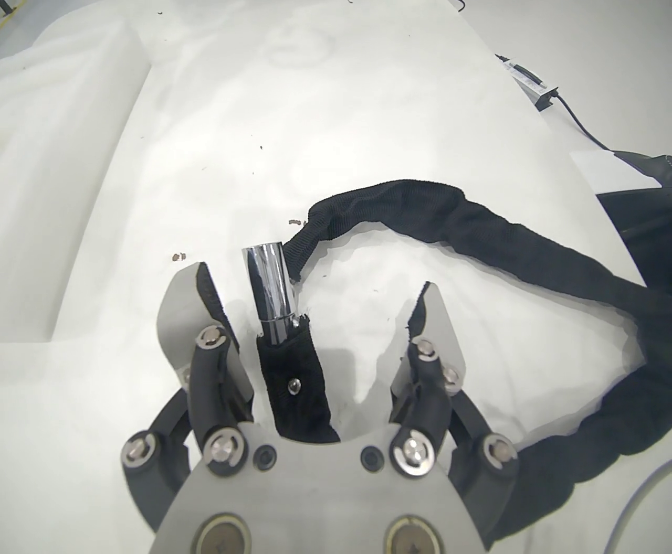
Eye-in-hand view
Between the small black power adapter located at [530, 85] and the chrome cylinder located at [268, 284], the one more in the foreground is the chrome cylinder.
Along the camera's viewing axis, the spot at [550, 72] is 110 cm out.
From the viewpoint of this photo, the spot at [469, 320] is 14 cm away.
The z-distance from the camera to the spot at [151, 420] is 13 cm.
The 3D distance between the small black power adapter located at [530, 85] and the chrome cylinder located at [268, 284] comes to 150 cm.
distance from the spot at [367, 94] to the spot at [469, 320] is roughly 20 cm
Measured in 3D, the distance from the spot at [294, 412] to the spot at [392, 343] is 6 cm.
